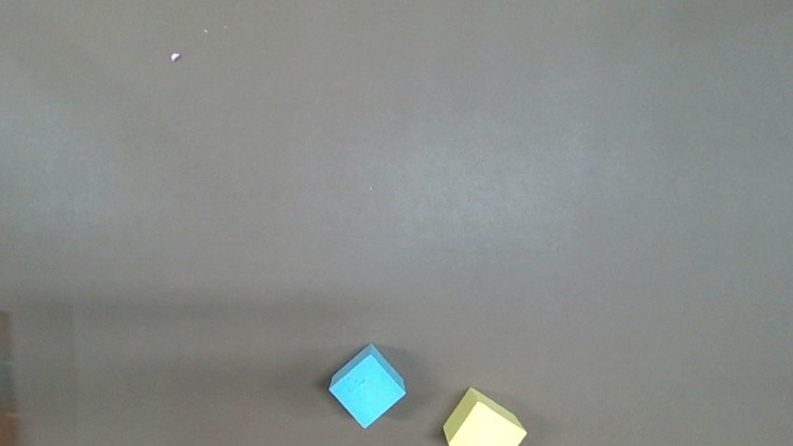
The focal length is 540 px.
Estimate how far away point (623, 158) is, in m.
0.601
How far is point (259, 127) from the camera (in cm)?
61.7
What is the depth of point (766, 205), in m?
0.598
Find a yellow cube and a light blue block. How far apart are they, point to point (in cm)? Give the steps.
Yellow cube: pixel (482, 430), depth ≈ 57.6 cm
Light blue block: pixel (365, 385), depth ≈ 58.0 cm
Difference in the image plane ≈ 13.5 cm
Depth difference = 58.0 − 57.6 = 0.4 cm
Straight-line distance = √(difference in the image plane² + depth difference²) = √(13.5² + 0.4²) = 13.5 cm
